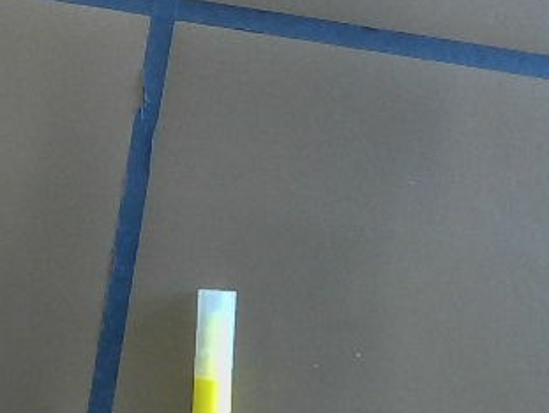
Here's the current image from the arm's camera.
Going straight from the surface at (320,152) to the surface at (350,265) covers 5 cm.
Going straight from the surface at (168,228) to the surface at (475,143) covers 14 cm.
Going straight from the surface at (43,348) to the surface at (221,212) covers 9 cm.
From where the picture was taken, the surface at (401,191) is about 36 cm away.
The surface at (43,348) has a depth from the camera of 33 cm.
The surface at (475,143) appears at a camera distance of 36 cm.
The surface at (168,228) lies at roughly 34 cm from the camera.
